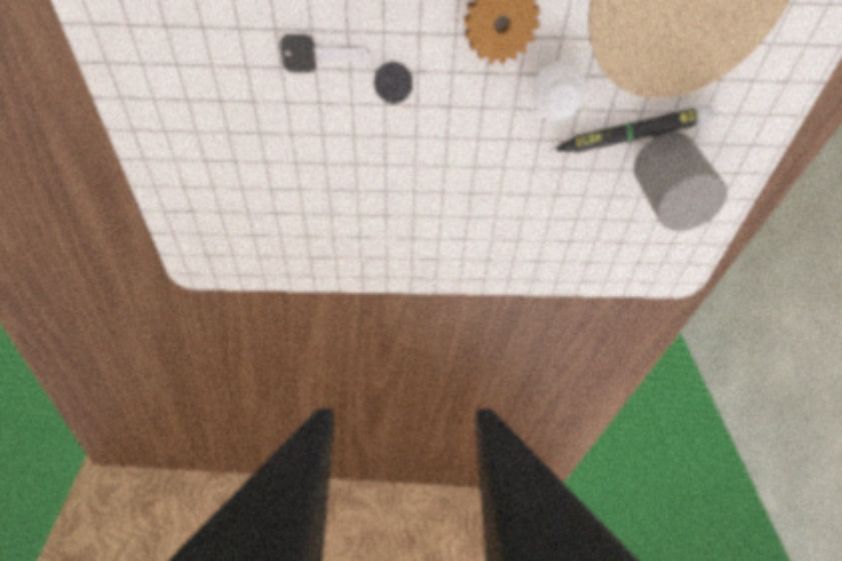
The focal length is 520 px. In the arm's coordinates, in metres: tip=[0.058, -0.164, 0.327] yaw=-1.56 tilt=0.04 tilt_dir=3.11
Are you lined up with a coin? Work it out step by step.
Coin: pixel (393, 83)
Spot straight below the gripper: (407, 26)
Offset right in the image ~ -0.008 m
Offset up in the image ~ -0.029 m
Image right, in the arm's axes = (cos(yaw), sin(yaw)) = (cos(-1.56), sin(-1.56)) = (0.011, -1.000)
Image up, in the arm's axes = (-sin(yaw), cos(yaw)) = (1.000, 0.011)
Move = offset right * image right + offset up * image up = -0.008 * (0.011, -1.000) + (-0.029) * (1.000, 0.011) = (-0.029, 0.008) m
Goal = tip + move = (0.058, -0.164) + (-0.029, 0.008) = (0.029, -0.156) m
Length of the move = sqrt((-0.029)**2 + 0.008**2) = 0.030 m
Lined up (within 0.02 m)? 0.030 >= 0.02, so no
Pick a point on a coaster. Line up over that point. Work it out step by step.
Coaster: pixel (684, 19)
Spot straight below the gripper: (407, 26)
Offset right in the image ~ 0.146 m
Offset up in the image ~ 0.005 m
Image right, in the arm's axes = (cos(yaw), sin(yaw)) = (cos(-1.56), sin(-1.56)) = (0.011, -1.000)
Image up, in the arm's axes = (-sin(yaw), cos(yaw)) = (1.000, 0.011)
Move = offset right * image right + offset up * image up = 0.146 * (0.011, -1.000) + 0.005 * (1.000, 0.011) = (0.007, -0.146) m
Goal = tip + move = (0.058, -0.164) + (0.007, -0.146) = (0.065, -0.310) m
Length of the move = sqrt(0.007**2 + (-0.146)**2) = 0.146 m
Lined up before moving (within 0.02 m)? 0.146 >= 0.02, so no
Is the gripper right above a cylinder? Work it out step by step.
Cylinder: pixel (678, 181)
Spot straight below the gripper: (407, 26)
Offset right in the image ~ 0.153 m
Offset up in the image ~ -0.063 m
Image right, in the arm's axes = (cos(yaw), sin(yaw)) = (cos(-1.56), sin(-1.56)) = (0.011, -1.000)
Image up, in the arm's axes = (-sin(yaw), cos(yaw)) = (1.000, 0.011)
Move = offset right * image right + offset up * image up = 0.153 * (0.011, -1.000) + (-0.063) * (1.000, 0.011) = (-0.061, -0.154) m
Goal = tip + move = (0.058, -0.164) + (-0.061, -0.154) = (-0.003, -0.318) m
Length of the move = sqrt((-0.061)**2 + (-0.154)**2) = 0.166 m
Lined up (within 0.02 m)? 0.166 >= 0.02, so no
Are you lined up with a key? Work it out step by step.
Key: pixel (311, 53)
Spot straight below the gripper: (407, 26)
Offset right in the image ~ -0.053 m
Offset up in the image ~ -0.012 m
Image right, in the arm's axes = (cos(yaw), sin(yaw)) = (cos(-1.56), sin(-1.56)) = (0.011, -1.000)
Image up, in the arm's axes = (-sin(yaw), cos(yaw)) = (1.000, 0.011)
Move = offset right * image right + offset up * image up = -0.053 * (0.011, -1.000) + (-0.012) * (1.000, 0.011) = (-0.013, 0.053) m
Goal = tip + move = (0.058, -0.164) + (-0.013, 0.053) = (0.045, -0.111) m
Length of the move = sqrt((-0.013)**2 + 0.053**2) = 0.055 m
Lined up (within 0.02 m)? 0.055 >= 0.02, so no
